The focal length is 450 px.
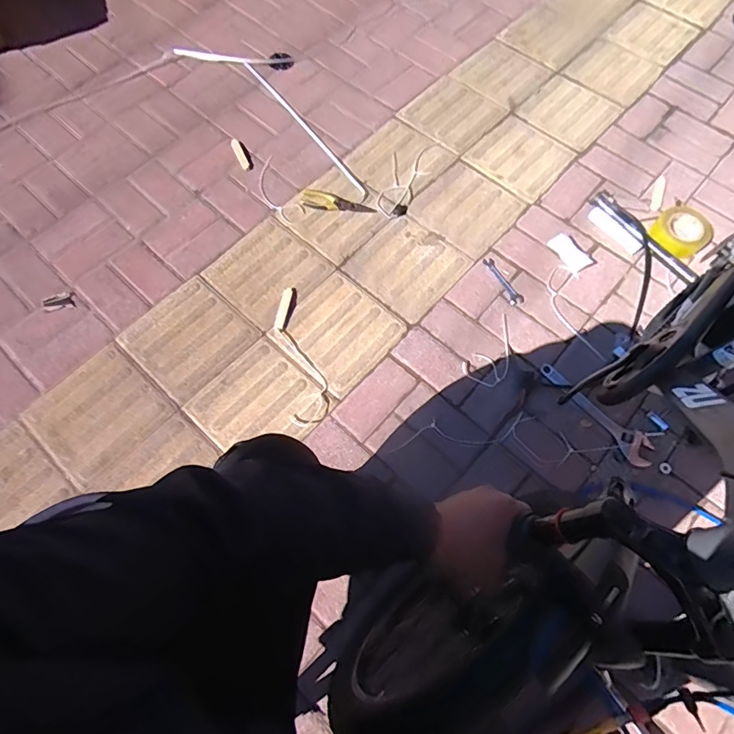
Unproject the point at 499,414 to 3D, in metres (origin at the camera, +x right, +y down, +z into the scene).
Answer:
(0.291, 0.104, 0.988)

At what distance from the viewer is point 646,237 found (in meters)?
1.117

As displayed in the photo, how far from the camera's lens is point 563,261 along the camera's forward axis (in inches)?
44.13

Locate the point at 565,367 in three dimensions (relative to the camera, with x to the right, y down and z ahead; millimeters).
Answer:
(452, 1, 1025)

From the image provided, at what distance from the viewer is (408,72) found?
1.343 meters

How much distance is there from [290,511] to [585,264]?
103.9 centimetres

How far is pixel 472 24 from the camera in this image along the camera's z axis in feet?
4.612

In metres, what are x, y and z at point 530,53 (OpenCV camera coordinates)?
(0.502, -0.961, 1.379)

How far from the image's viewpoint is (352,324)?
107.2 centimetres

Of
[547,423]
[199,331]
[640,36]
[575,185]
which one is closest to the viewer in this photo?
[547,423]

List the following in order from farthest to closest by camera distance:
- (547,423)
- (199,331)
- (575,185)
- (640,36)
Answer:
(640,36) > (575,185) > (199,331) > (547,423)

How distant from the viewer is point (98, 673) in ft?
0.716

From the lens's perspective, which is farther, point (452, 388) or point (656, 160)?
point (656, 160)

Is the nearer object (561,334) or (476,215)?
(561,334)

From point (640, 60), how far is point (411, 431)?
4.438ft

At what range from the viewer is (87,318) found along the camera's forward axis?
1.085 metres

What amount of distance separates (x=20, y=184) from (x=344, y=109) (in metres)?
0.929

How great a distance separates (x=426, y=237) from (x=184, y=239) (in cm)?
62.9

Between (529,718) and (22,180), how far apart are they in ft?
5.663

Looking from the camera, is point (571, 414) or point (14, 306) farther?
point (14, 306)

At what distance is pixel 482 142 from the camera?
1250mm

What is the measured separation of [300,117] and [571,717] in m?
1.527

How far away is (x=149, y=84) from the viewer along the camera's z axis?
4.653ft
